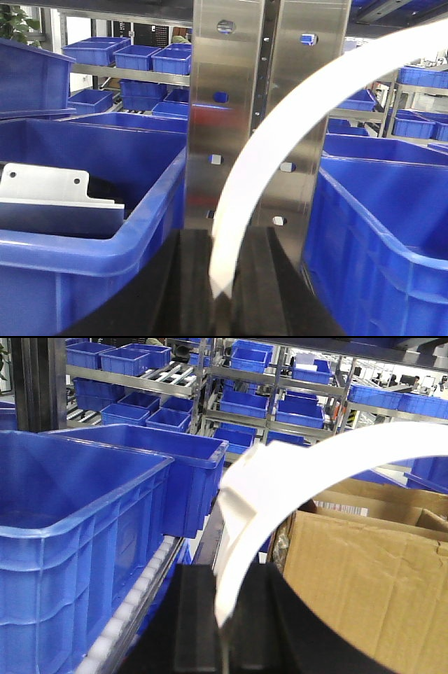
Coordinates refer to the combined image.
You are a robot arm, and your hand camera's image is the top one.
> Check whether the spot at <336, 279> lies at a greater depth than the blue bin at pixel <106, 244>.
Yes
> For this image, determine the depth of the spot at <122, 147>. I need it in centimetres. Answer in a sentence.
The z-distance from the camera to the spot at <122, 147> is 71.3 centimetres.
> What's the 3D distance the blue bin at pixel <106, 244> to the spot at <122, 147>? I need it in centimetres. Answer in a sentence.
The 3D distance between the blue bin at pixel <106, 244> and the spot at <122, 147> comes to 51.8 centimetres.
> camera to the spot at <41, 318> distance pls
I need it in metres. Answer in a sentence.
Measured from the camera, the spot at <41, 318> is 0.241 metres away.
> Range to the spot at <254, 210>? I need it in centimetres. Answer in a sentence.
From the lens, the spot at <254, 210> is about 30.4 centimetres away.
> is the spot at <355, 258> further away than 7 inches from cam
Yes
